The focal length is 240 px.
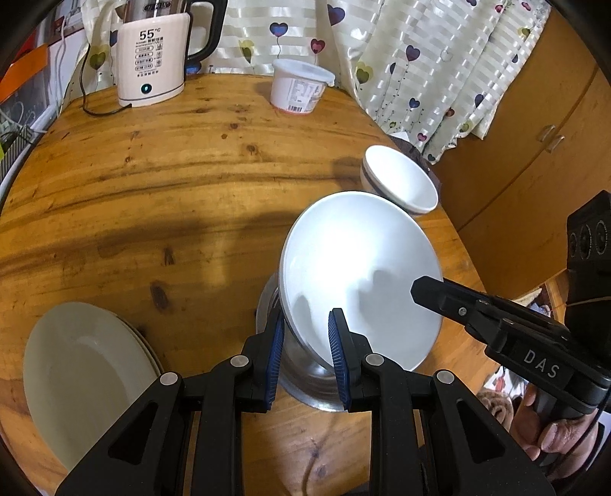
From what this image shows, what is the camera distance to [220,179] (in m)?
0.251

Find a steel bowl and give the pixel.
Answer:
[306,382]

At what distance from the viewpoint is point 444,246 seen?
32.0 cm

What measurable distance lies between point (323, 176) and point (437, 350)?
0.874 ft

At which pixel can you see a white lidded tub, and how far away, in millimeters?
[300,90], 330 millimeters

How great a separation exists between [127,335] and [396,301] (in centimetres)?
19.1

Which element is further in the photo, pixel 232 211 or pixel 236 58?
pixel 236 58

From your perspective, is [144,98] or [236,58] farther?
[236,58]

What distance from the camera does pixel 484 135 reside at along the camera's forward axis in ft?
2.154

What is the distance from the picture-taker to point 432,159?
0.860m

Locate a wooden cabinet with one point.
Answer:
(535, 153)

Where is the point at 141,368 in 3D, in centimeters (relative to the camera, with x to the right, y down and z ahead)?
(-10.8, 7.5, 11.4)

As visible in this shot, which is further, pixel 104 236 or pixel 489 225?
pixel 489 225

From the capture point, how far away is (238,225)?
0.228 metres

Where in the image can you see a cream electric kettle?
[153, 65]

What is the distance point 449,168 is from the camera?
860 mm

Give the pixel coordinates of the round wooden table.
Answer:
(153, 191)

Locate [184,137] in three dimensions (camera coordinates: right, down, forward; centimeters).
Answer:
(-16.8, -16.6, 26.9)

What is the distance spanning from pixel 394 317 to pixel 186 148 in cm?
30.8

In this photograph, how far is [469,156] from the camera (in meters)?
0.757

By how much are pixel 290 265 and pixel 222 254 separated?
107 mm

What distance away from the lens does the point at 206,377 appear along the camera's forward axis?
2.78 inches
